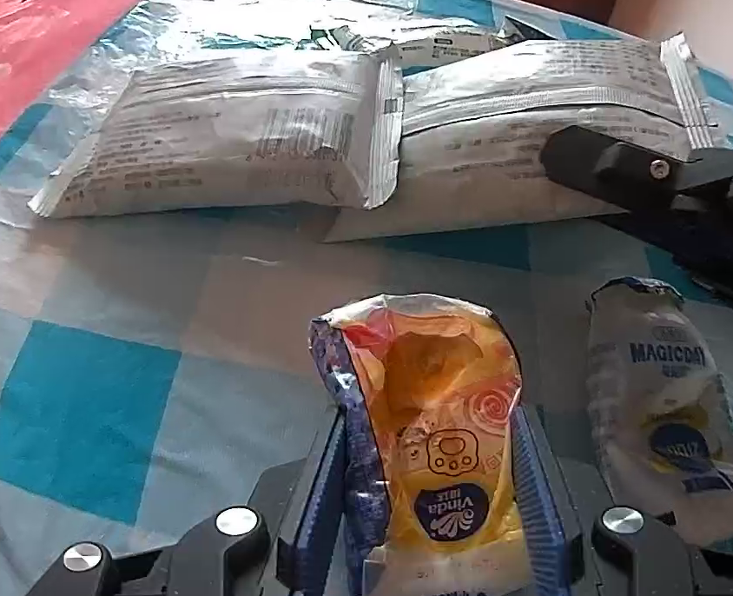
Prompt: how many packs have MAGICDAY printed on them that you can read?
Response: one

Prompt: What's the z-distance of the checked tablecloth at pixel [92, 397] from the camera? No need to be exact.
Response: 142 mm.

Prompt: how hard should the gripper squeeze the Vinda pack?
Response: lightly, it's soft and crumples

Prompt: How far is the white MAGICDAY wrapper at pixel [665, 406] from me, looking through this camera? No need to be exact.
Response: 143 mm.

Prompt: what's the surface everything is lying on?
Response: It's a surface covered with a shiny teal and white checked cloth.

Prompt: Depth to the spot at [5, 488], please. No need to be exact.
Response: 120 mm.

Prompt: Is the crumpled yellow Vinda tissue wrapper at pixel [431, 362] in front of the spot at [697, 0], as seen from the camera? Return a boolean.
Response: True

